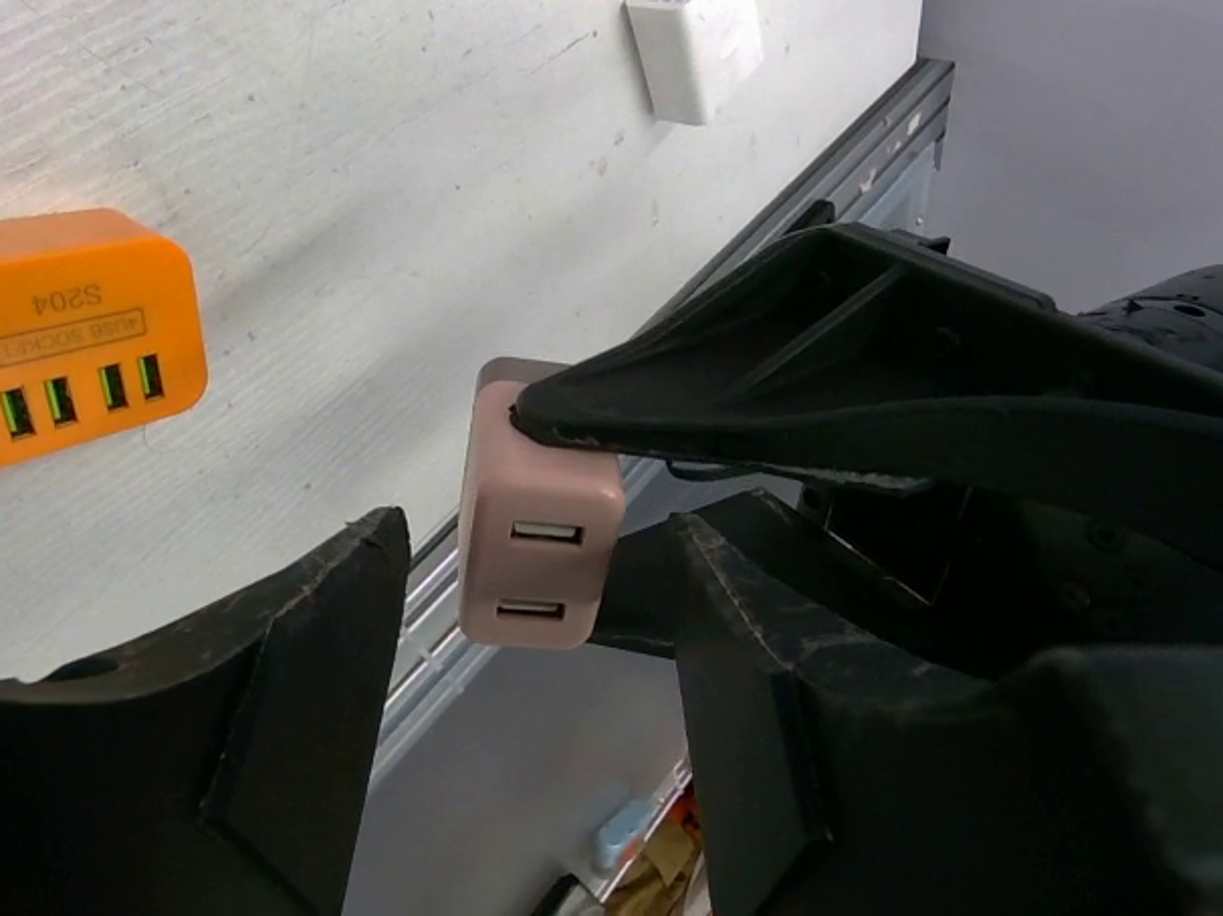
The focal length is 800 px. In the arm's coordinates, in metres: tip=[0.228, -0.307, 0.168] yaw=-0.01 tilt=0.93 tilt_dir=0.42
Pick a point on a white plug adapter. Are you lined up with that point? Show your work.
White plug adapter: pixel (695, 23)
Going straight down, the gripper lands at: (533, 528)
Error right in the image ≈ 0.222 m
Error up in the image ≈ 0.071 m
Image right, in the arm's axes = (cos(yaw), sin(yaw)) = (cos(-0.01), sin(-0.01)) = (1.000, -0.010)
Image up, in the arm's axes = (-sin(yaw), cos(yaw)) = (0.010, 1.000)
Move = error right × image right + error up × image up = 0.222 × (1.000, -0.010) + 0.071 × (0.010, 1.000) = (0.223, 0.069) m
New position = tip + move = (0.228, -0.307) + (0.223, 0.069) = (0.451, -0.238) m
Distance to move = √(0.223² + 0.069²) = 0.233 m
Lined up (within 0.02 m)? 0.233 ≥ 0.02, so no
